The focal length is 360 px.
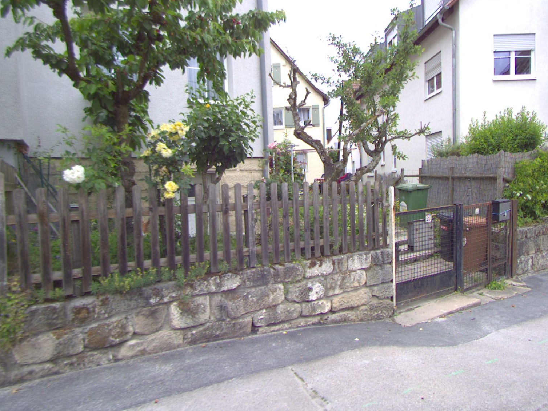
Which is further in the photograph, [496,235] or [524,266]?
[524,266]

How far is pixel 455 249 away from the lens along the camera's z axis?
5182 mm

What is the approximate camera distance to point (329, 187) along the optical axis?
4.07 meters

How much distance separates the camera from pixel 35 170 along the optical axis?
5.14m

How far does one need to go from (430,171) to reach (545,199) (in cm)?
294

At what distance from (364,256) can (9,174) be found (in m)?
4.18

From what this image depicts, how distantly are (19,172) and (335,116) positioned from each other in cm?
449

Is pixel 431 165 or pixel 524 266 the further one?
pixel 431 165

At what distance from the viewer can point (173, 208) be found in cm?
322

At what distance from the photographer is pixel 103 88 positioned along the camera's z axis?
11.0ft

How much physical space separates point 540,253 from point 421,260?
7.32 ft

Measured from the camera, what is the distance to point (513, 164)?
678 cm

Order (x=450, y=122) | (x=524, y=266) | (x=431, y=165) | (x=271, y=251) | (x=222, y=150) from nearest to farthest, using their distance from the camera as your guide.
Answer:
(x=271, y=251)
(x=222, y=150)
(x=524, y=266)
(x=431, y=165)
(x=450, y=122)

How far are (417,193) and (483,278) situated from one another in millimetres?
3145

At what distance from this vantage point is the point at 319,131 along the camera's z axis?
18781 millimetres

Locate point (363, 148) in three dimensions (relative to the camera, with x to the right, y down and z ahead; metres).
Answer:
(1.33, -0.82, 5.32)

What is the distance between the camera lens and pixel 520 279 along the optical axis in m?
6.09

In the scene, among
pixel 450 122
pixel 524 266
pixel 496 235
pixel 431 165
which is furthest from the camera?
pixel 450 122

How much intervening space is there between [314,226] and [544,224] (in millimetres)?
5577

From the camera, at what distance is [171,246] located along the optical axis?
3495 mm

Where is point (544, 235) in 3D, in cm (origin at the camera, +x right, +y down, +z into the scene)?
(532, 56, 694)

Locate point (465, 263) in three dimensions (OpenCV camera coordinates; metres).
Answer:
(3.43, 1.01, 6.35)

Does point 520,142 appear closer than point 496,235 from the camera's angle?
No
